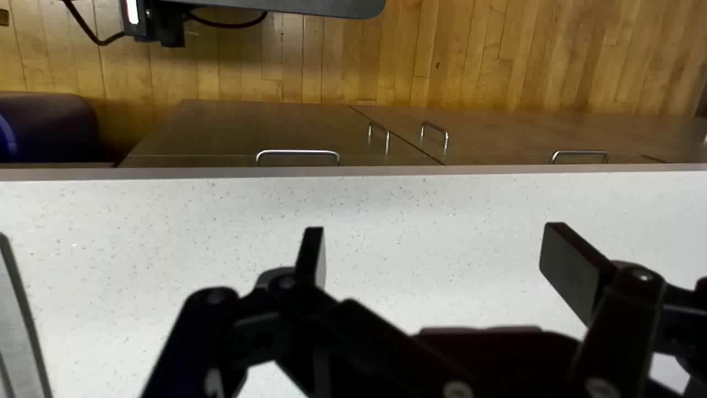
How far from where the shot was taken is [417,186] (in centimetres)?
42.8

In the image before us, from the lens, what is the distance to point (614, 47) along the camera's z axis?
1.458 meters

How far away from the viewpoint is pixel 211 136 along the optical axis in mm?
675

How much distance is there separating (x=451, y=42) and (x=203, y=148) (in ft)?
3.166

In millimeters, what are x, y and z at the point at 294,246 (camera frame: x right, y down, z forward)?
(-64, 53, 415)

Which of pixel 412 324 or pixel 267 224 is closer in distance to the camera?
pixel 267 224

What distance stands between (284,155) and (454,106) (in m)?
0.982

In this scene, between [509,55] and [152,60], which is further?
[509,55]

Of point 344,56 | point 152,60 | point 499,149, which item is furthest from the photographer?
point 344,56

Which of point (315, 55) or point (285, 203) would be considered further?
point (315, 55)

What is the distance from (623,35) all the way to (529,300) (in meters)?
1.376

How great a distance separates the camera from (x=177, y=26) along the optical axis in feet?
1.236

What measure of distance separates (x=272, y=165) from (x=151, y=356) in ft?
0.785

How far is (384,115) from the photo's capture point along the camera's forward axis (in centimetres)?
103.6

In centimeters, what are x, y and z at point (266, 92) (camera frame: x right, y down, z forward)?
(-26.5, -29.9, 117.9)

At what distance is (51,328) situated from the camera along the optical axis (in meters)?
0.379

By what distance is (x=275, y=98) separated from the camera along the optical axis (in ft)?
3.909

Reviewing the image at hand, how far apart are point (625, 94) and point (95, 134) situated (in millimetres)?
1795

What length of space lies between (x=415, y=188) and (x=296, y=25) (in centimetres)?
88.7

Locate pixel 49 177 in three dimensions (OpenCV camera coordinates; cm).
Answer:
(-25.8, -1.4, 33.9)

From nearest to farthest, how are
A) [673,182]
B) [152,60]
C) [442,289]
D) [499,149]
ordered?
1. [442,289]
2. [673,182]
3. [499,149]
4. [152,60]

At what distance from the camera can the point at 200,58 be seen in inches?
43.51

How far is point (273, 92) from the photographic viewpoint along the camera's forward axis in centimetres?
118.5
